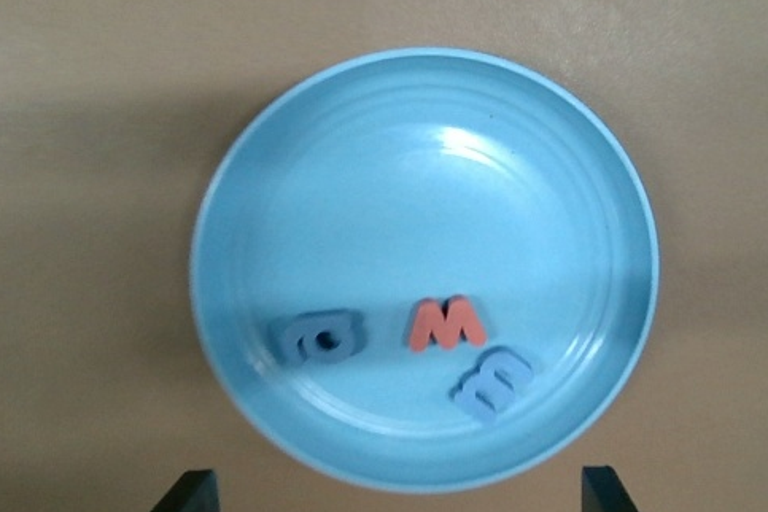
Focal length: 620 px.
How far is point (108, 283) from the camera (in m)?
0.279
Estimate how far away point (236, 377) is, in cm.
26.9
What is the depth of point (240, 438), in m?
0.303
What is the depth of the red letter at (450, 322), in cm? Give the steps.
True span ≈ 3.2 cm
Endpoints: (411, 326), (481, 320)
Span in pixels = √((481 - 411)² + (326 - 320)²) = 70 px
Distance = focal length · true span / span in pixels = 620 · 3.2 / 70 = 28.3 cm
